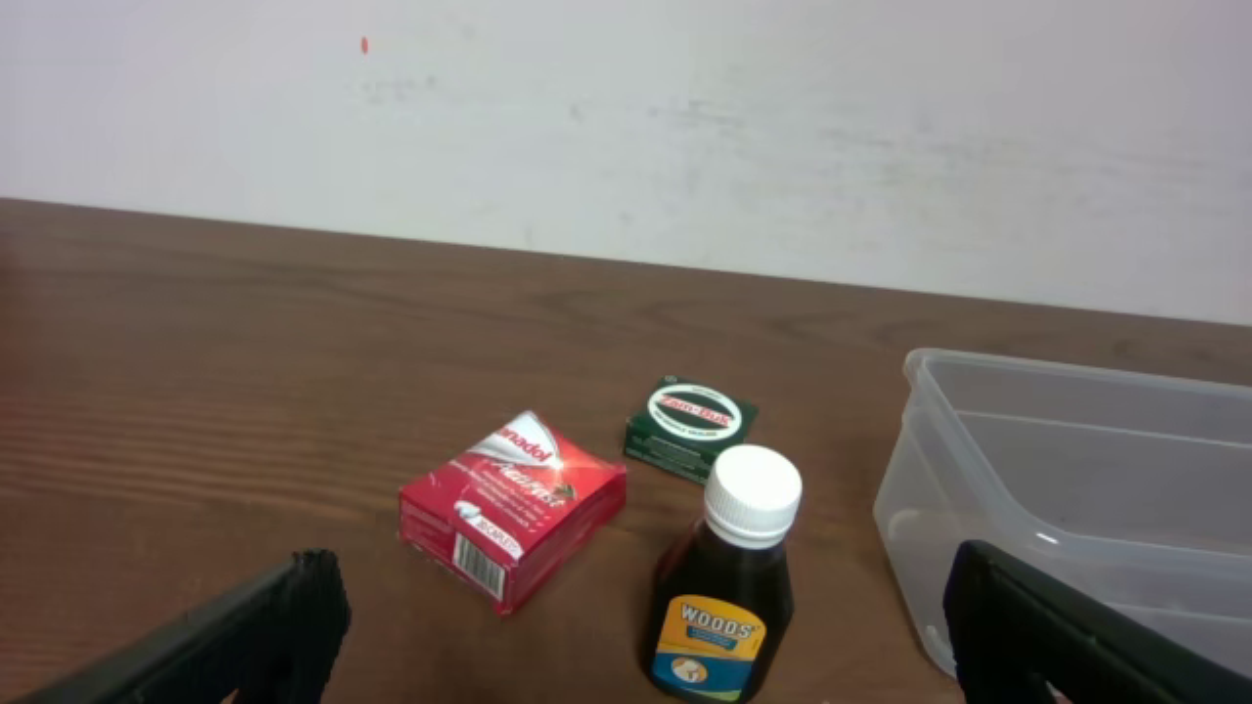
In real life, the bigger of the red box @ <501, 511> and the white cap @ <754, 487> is the red box.
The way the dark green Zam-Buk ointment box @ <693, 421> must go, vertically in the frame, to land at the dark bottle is down.
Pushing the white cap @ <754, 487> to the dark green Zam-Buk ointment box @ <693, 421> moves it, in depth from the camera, farther
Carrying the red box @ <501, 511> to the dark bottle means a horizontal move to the right in the frame.
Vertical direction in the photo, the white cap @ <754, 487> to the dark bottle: down.
